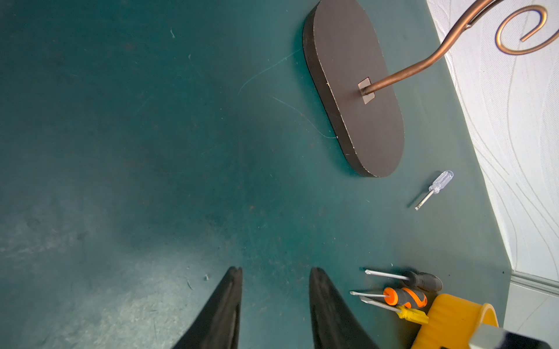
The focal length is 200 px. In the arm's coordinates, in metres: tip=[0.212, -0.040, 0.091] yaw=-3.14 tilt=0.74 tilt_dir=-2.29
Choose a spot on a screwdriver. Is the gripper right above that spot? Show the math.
Screwdriver: at (426, 281)
Where the gripper would land: (225, 238)
Gap right in the image ≈ 0.306 m
Gap up in the image ≈ -0.099 m
Image right, in the arm's axes = (cos(yaw), sin(yaw)) = (cos(-3.14), sin(-3.14)) = (-1.000, -0.002)
Image up, in the arm's axes = (-sin(yaw), cos(yaw)) = (0.002, -1.000)
Move = gap right × image right + gap up × image up = 0.306 × (-1.000, -0.002) + (-0.099) × (0.002, -1.000) = (-0.306, 0.098) m
Goal = tip + move = (0.212, -0.040) + (-0.306, 0.098) = (-0.094, 0.058) m
Distance to move = √((-0.306)² + 0.098²) = 0.321 m
Lined up (within 0.02 m)? 0.321 ≥ 0.02, so no
